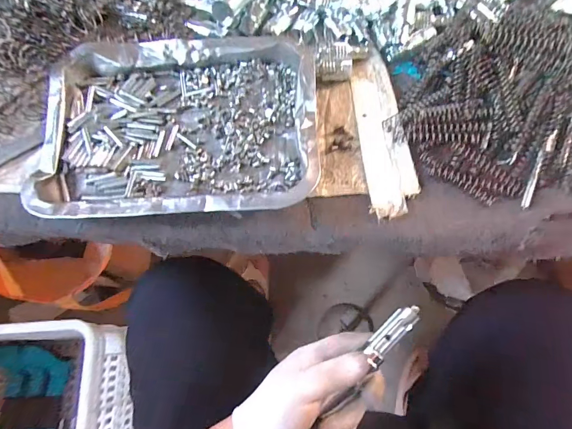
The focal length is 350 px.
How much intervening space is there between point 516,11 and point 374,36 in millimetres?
145

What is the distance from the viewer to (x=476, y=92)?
31.4cm

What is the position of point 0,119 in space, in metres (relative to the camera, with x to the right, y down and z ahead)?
(-0.283, -0.094, 0.352)

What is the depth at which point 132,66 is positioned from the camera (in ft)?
1.175

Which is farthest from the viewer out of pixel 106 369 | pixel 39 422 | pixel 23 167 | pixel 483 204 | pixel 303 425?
pixel 39 422

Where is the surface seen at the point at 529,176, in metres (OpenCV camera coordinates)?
(0.217, -0.034, 0.303)

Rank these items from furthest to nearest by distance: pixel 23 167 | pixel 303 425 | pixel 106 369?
pixel 106 369 > pixel 23 167 > pixel 303 425

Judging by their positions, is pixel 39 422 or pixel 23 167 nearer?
pixel 23 167

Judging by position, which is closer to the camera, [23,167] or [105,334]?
[23,167]

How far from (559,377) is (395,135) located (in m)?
0.367

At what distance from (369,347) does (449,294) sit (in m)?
0.565

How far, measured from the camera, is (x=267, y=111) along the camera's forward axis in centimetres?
33.6

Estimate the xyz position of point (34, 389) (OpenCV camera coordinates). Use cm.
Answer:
(-57.7, 40.2, 81.8)

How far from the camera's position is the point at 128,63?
35.7 centimetres

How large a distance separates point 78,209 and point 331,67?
264 mm

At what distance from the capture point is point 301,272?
902 mm

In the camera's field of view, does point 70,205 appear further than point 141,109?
No

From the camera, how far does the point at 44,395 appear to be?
826 millimetres

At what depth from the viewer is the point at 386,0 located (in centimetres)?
35.7

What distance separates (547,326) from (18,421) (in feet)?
3.445

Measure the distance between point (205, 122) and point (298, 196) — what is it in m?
0.135

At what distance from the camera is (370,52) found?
0.365 meters

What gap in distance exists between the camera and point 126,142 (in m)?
0.332
